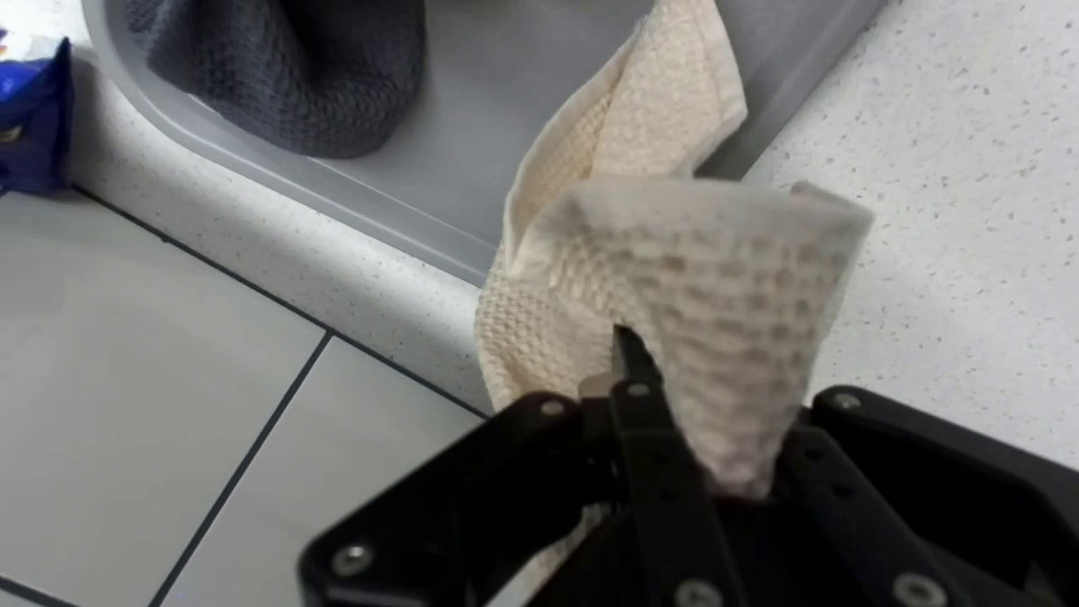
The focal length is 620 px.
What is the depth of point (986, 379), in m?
0.342
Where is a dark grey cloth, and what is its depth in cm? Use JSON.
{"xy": [294, 76], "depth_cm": 22.4}
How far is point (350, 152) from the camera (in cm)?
28.7
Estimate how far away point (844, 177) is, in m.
0.283
